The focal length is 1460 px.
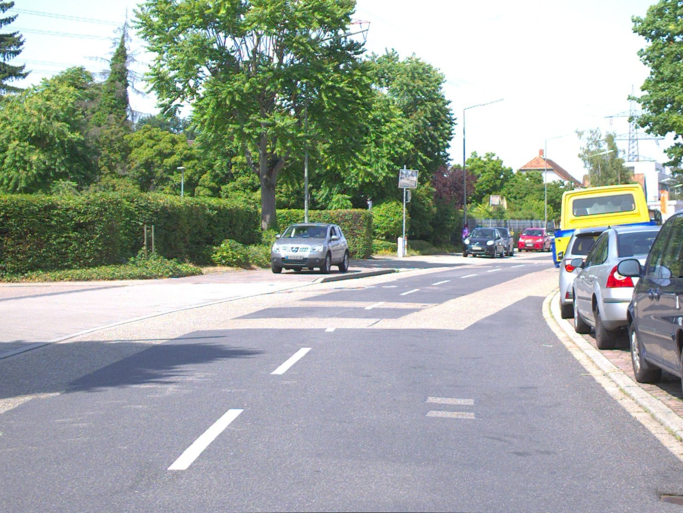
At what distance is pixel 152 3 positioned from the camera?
187 feet

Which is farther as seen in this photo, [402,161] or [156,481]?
[402,161]

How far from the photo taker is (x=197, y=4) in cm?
5330

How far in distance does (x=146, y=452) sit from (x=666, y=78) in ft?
149

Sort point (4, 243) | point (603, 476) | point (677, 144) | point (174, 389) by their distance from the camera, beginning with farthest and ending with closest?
1. point (677, 144)
2. point (4, 243)
3. point (174, 389)
4. point (603, 476)

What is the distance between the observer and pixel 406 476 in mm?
8681

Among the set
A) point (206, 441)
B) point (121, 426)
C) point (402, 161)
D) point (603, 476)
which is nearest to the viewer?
point (603, 476)

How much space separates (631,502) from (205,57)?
154ft

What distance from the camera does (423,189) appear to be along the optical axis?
7980cm

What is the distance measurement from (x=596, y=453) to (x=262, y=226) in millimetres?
45621

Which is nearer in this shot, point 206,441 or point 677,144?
point 206,441

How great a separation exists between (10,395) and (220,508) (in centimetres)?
575

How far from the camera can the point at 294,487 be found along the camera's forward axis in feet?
27.6

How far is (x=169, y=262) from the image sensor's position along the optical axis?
4136cm

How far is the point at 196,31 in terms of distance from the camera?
5369 cm

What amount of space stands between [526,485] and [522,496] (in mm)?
421

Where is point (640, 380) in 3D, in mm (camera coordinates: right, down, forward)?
(2897, 1194, 14181)

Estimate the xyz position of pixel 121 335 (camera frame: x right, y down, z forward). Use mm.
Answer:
(-2885, 1033, 19223)

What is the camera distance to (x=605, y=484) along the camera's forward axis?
28.6 ft

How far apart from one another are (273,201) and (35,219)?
27218 mm

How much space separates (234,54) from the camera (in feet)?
178

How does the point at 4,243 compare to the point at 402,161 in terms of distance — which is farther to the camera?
the point at 402,161

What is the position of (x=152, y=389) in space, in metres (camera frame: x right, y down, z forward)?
(-1.65, 1.16, 12.83)
